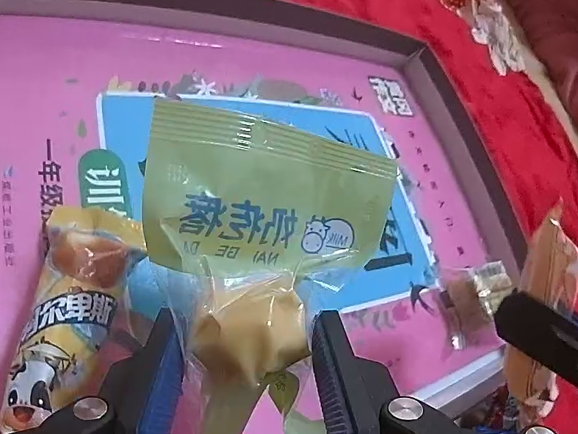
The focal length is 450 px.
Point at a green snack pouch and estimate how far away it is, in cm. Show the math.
Pixel: (264, 214)
Opposite edges: (204, 396), (281, 124)
Size in the image = sqrt((281 - 204)^2 + (396 - 124)^2) = 283 px
Physical size: about 7.3 cm
Depth = focal length * physical size / size in the image = 450 * 7.3 / 283 = 11.6 cm
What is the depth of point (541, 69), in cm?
56.0
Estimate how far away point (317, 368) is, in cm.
10.2
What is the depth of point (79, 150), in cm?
17.3
